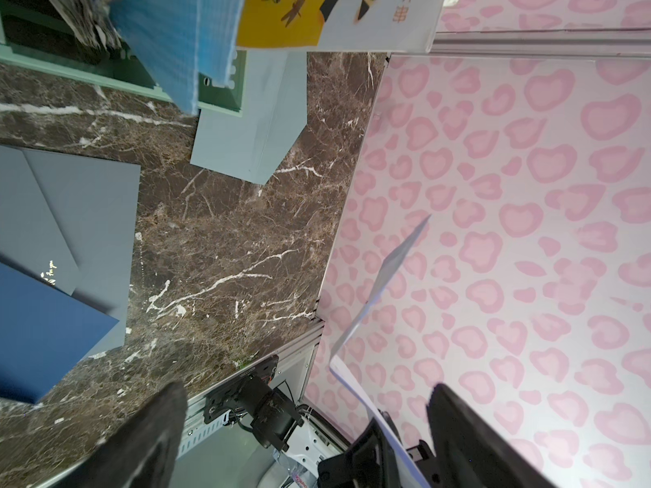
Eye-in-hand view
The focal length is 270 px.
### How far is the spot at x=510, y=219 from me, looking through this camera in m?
0.598 metres

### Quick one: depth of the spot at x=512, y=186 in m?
0.589 metres

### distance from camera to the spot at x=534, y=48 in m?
0.530 metres

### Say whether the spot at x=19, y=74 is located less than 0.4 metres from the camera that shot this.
yes

